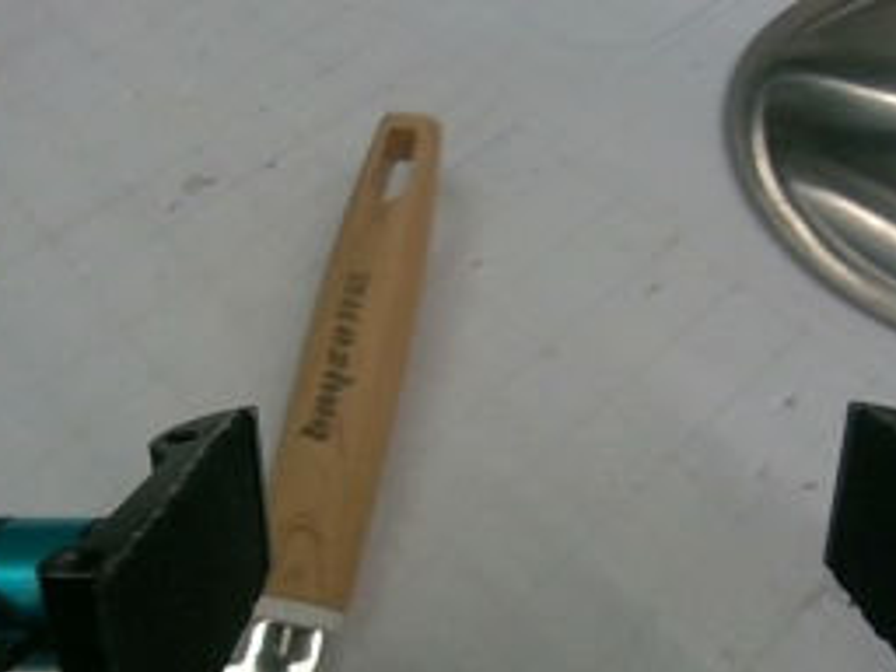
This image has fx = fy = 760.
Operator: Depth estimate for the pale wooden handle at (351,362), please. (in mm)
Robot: About 158 millimetres from the camera.
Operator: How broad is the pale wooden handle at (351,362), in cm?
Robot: 2.1 centimetres wide.
